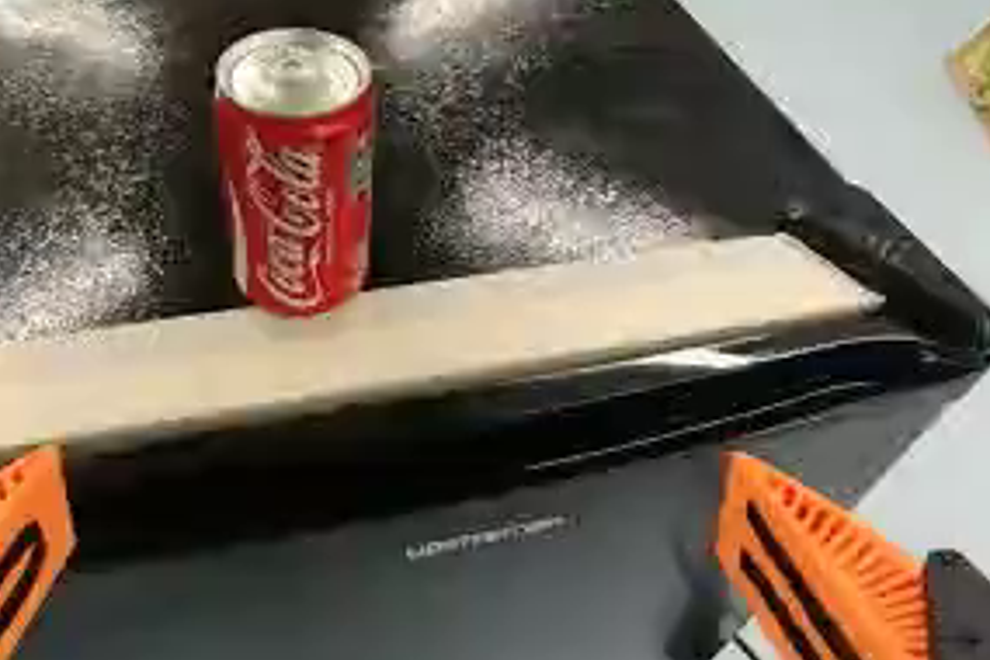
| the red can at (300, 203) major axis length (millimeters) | 112 |
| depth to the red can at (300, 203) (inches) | 12 |
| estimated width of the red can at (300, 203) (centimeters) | 5 |
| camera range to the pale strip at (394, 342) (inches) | 14 |
